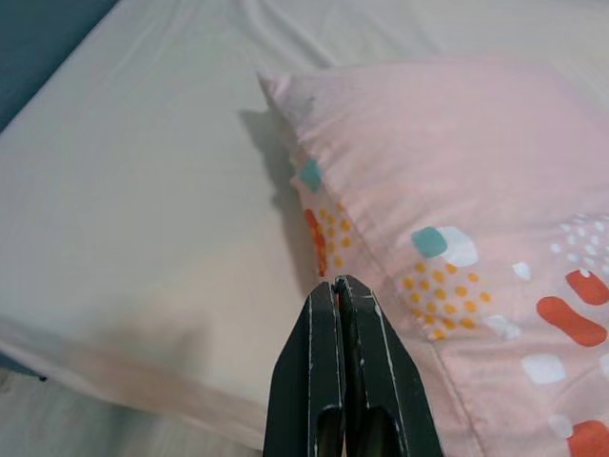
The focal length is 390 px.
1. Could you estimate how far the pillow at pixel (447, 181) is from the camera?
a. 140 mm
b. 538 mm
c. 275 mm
c
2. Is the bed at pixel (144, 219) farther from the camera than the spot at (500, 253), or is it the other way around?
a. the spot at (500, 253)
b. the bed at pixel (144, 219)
b
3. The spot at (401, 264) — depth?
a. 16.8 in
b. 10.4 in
b
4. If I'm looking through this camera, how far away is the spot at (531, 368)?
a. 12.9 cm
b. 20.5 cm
b
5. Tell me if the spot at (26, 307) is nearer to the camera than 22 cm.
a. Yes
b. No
b
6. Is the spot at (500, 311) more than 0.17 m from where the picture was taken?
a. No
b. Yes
b
